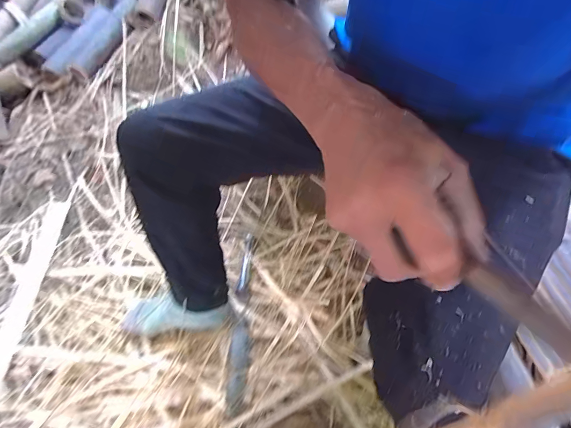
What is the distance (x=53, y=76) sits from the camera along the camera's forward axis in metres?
1.192

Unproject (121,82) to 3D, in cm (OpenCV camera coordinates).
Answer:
(-50.6, -40.7, 112.9)

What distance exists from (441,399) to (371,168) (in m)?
0.261

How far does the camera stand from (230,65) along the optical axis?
1113mm

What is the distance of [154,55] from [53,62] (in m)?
0.311

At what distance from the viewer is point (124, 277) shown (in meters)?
0.878

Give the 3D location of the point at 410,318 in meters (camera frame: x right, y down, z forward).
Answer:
(0.133, 0.111, 0.371)

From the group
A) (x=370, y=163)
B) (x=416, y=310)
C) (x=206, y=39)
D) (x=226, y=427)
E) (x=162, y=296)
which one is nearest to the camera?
(x=370, y=163)

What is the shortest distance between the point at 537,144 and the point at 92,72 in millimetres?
1237

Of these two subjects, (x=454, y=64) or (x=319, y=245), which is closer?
(x=454, y=64)

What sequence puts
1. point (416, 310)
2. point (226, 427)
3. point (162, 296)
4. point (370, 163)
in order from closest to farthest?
point (370, 163) → point (416, 310) → point (226, 427) → point (162, 296)

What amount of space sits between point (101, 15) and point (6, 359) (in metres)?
1.122

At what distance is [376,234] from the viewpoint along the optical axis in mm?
208

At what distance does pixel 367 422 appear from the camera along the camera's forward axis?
0.676 meters

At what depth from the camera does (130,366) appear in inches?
29.83

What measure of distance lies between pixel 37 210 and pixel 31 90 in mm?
450

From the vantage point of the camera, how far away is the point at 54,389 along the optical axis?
2.594ft

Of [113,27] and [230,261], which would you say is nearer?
[230,261]

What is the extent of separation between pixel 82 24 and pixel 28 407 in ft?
3.773

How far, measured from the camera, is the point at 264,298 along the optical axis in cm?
82.3

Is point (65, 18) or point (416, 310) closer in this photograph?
point (416, 310)

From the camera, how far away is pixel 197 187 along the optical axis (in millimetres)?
610

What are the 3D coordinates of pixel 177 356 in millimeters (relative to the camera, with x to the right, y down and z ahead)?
(-223, 297, 754)
